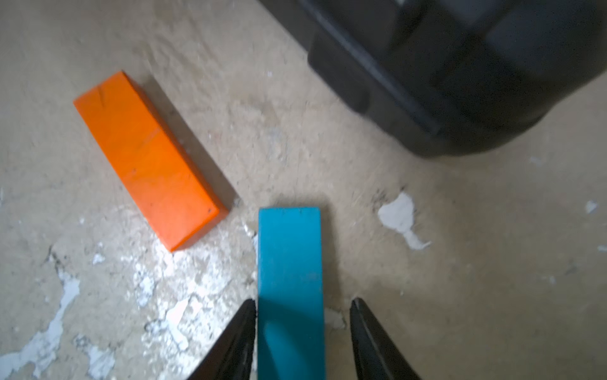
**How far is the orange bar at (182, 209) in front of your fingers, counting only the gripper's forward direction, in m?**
0.022 meters or so.

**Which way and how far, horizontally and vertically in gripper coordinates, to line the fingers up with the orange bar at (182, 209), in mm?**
Move 56 millimeters to the left and 36 millimeters up.

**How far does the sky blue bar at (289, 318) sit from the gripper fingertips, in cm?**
Close to 0.6 centimeters.

